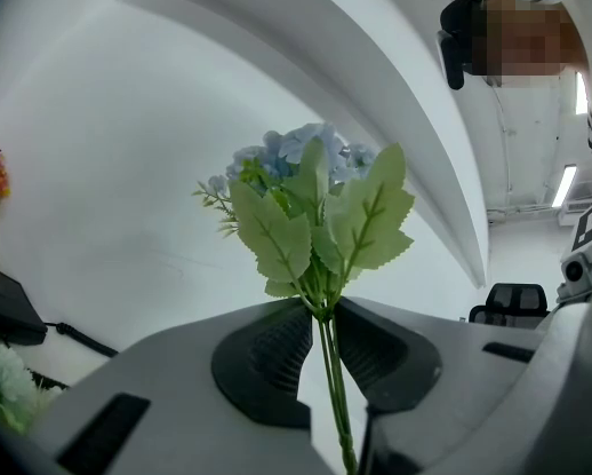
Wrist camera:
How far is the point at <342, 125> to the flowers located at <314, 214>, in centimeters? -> Somewhere around 41.2 cm.
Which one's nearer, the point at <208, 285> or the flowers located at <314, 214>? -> The flowers located at <314, 214> is closer to the camera.
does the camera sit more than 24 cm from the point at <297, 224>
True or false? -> false
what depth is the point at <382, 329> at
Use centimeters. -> It's 6.7 cm away.
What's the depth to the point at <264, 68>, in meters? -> I'd say 0.274 m.
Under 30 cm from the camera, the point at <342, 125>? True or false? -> false
